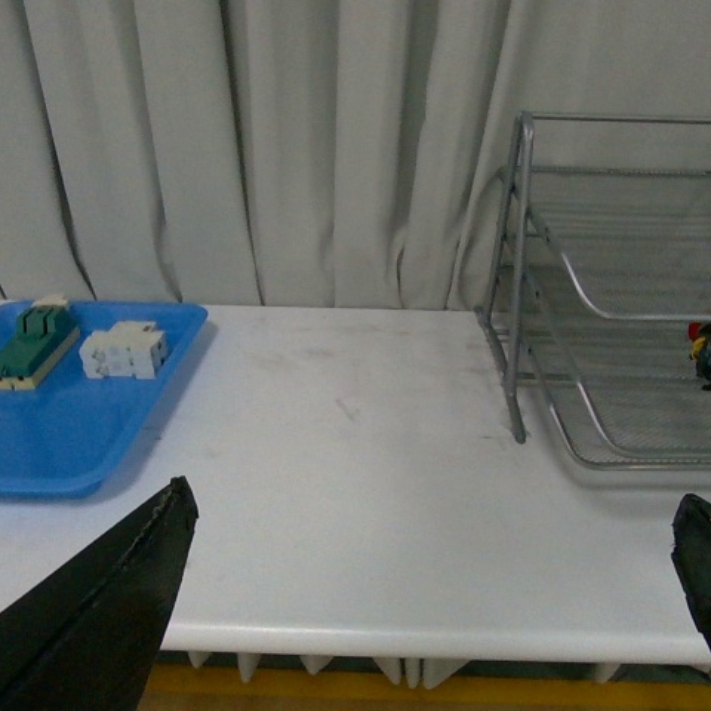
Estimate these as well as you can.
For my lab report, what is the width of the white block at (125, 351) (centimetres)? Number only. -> 8.3
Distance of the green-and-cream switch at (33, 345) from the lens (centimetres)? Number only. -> 60.7
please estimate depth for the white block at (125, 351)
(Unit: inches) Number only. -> 23.3
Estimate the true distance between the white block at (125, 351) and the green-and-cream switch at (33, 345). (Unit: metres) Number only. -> 0.104
